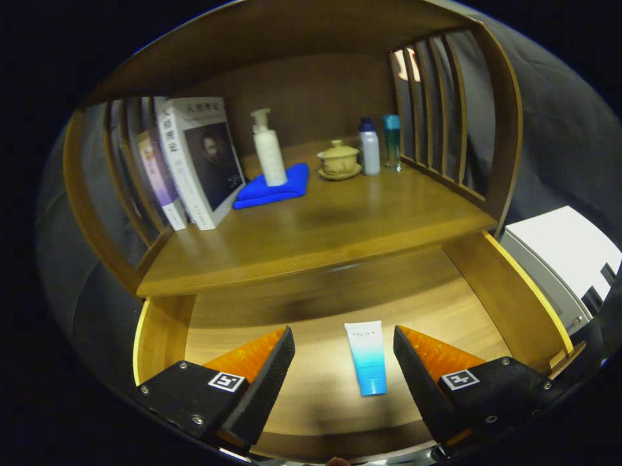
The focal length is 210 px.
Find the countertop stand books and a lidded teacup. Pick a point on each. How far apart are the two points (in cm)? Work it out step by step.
Countertop stand books: at (195, 162), depth ≈ 24.8 cm
Lidded teacup: at (338, 158), depth ≈ 35.4 cm
Offset in the image plane ≈ 22.0 cm
Depth offset = 35.4 - 24.8 = 10.6 cm
Distance = √(offset in the image plane² + depth offset²) = √(22.0² + 10.6²) = 24.4 cm
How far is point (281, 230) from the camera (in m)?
0.282
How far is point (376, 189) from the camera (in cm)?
35.0
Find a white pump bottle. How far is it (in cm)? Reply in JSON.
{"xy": [267, 149], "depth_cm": 33.5}
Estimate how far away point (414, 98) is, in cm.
30.5
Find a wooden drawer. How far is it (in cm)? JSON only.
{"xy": [505, 298], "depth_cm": 20.4}
